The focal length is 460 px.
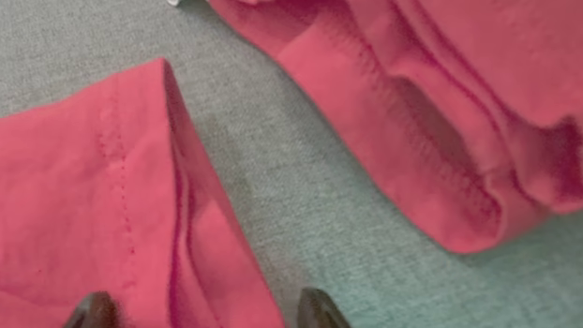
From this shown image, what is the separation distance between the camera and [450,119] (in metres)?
0.10

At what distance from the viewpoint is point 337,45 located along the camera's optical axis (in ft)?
0.39

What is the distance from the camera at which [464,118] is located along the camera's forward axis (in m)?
0.10

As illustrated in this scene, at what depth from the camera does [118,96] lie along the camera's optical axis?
4.45 inches

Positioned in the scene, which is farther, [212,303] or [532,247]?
[532,247]

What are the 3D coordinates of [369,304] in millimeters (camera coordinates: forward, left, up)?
(101, -17, -30)

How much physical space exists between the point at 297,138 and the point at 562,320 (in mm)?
73

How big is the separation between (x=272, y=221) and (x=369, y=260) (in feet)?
0.08

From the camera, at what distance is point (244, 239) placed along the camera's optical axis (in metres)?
0.10

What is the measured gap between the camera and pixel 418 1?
0.10 m

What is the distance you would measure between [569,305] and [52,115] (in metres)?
0.12

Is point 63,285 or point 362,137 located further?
point 362,137

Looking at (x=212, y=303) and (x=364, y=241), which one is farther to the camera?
(x=364, y=241)

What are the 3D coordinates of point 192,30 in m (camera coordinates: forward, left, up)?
(0.165, 0.034, 0.045)

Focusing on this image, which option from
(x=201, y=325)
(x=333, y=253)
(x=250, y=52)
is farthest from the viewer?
(x=250, y=52)

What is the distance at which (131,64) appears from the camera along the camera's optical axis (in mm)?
152

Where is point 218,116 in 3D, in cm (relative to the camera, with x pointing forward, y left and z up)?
(13.6, 2.1, 1.3)

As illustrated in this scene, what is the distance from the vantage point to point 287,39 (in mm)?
142

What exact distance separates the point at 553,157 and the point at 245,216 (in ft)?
0.21

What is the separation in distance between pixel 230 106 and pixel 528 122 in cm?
7.4

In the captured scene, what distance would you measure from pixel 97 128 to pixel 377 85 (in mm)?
65

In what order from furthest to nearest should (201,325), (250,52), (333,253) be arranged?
1. (250,52)
2. (333,253)
3. (201,325)

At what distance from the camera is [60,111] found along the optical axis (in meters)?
0.11
